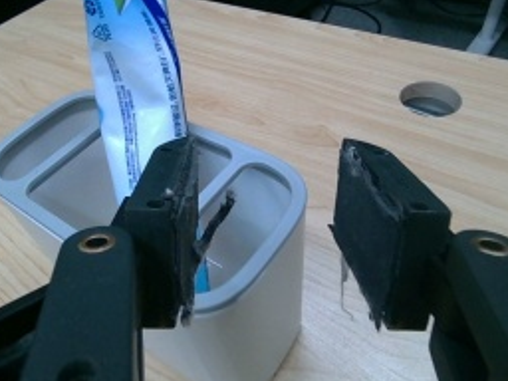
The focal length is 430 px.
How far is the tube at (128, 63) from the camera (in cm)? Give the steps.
Real size ≈ 3.7 cm
Edge pixels: (91, 70), (175, 56)
Apparent size = √((175 - 91)² + (70 - 56)²) = 85 px
Depth = focal length · real size / apparent size = 430 · 3.7 / 85 = 18.7 cm
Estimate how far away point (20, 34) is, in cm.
54.6
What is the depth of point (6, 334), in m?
0.065
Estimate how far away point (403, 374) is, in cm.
22.1
